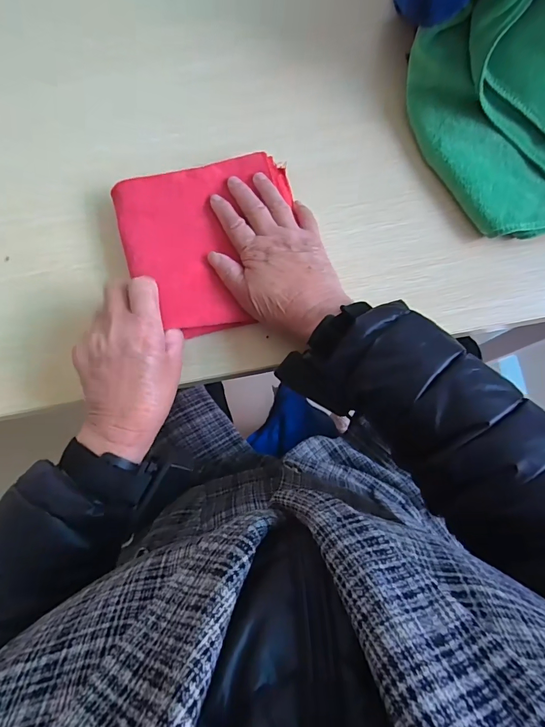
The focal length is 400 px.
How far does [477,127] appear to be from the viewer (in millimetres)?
392

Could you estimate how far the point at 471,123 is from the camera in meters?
0.392

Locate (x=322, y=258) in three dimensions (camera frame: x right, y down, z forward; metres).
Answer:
(0.045, -0.093, 0.358)

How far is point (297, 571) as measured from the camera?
0.174m

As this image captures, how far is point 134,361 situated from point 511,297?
35.2 centimetres

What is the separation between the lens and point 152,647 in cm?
14.7

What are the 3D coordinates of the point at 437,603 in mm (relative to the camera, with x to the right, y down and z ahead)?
(60, 87, 146)

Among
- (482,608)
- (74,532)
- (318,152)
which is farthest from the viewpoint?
(318,152)

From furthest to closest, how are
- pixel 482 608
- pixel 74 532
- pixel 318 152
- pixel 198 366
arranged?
pixel 318 152, pixel 198 366, pixel 74 532, pixel 482 608

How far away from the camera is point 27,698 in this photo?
145mm

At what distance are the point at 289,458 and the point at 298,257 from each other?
0.213m

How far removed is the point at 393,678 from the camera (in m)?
0.122

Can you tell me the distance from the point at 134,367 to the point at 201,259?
12.6cm

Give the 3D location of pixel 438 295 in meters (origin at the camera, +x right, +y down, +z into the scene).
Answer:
(0.159, -0.065, 0.387)

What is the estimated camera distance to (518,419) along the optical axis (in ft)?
0.788

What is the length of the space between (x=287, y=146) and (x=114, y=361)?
29.5 cm

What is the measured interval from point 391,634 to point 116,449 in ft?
0.773

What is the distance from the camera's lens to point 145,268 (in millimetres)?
361

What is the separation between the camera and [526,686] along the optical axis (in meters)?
0.123

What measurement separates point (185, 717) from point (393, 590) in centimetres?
7.8

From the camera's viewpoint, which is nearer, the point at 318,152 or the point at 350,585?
the point at 350,585

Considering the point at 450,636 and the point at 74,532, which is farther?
the point at 74,532

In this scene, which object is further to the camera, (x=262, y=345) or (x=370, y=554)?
(x=262, y=345)
